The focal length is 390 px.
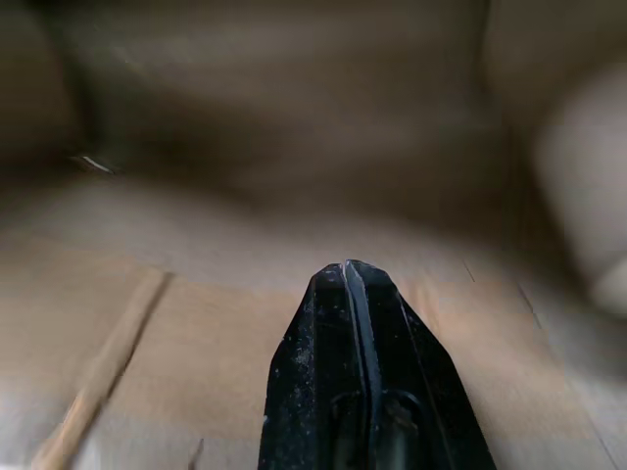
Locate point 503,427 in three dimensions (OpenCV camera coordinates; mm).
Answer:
(43, 42, 83)

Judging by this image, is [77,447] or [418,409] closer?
[418,409]

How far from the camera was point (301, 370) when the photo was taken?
63 mm

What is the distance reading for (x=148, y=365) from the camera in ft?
0.33

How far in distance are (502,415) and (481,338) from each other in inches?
0.84

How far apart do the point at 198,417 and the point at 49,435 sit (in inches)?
1.30

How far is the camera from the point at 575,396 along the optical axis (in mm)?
90

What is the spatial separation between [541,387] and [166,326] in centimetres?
10.0

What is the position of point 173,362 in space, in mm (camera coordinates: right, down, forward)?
(-36, 34, 102)

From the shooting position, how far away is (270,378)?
0.06 metres

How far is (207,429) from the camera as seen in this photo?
0.287ft

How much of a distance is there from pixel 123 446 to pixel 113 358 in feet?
0.08

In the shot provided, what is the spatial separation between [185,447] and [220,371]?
0.02m

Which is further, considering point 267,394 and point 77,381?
point 77,381

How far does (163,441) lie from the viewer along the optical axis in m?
0.09

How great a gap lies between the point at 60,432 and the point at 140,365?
0.070 feet

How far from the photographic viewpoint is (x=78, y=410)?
0.09 meters

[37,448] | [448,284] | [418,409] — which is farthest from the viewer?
[448,284]

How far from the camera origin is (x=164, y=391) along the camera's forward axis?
9.5 cm

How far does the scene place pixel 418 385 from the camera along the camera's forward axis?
6.1 centimetres

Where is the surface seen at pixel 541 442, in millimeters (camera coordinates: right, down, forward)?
(50, 44, 81)

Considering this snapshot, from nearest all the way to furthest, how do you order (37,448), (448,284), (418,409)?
(418,409)
(37,448)
(448,284)
